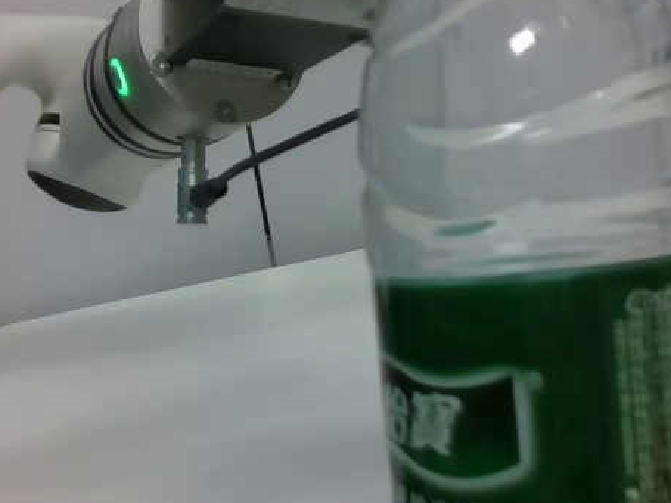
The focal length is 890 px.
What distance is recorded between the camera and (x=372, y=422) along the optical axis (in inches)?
20.15

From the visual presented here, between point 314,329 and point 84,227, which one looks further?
point 84,227

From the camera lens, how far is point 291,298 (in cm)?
70.0

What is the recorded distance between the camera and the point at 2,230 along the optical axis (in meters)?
0.721

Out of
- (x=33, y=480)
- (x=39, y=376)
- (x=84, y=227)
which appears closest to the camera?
(x=33, y=480)

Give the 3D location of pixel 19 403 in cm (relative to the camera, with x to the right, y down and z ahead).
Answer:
(-20.9, 10.1, 59.5)

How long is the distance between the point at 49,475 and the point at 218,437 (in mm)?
96

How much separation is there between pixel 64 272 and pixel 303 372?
270 millimetres

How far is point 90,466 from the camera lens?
50.9 cm

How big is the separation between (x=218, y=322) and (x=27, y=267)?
178mm

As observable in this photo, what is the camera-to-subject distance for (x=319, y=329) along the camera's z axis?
639mm

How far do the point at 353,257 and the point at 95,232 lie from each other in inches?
8.61

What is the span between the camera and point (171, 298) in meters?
0.736

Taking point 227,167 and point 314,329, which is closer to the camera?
point 314,329

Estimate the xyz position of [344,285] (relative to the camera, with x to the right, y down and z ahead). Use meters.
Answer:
(0.007, 0.027, 0.711)

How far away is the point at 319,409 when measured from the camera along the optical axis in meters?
0.533

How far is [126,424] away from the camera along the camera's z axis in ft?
1.802

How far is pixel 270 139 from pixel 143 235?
0.446 feet

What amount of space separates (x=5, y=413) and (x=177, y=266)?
0.224m

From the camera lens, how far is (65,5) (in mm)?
710

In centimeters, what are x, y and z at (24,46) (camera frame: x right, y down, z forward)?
(-10.5, -6.9, 30.5)

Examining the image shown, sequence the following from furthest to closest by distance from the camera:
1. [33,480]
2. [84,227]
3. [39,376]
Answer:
[84,227], [39,376], [33,480]

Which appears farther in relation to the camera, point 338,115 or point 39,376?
point 338,115
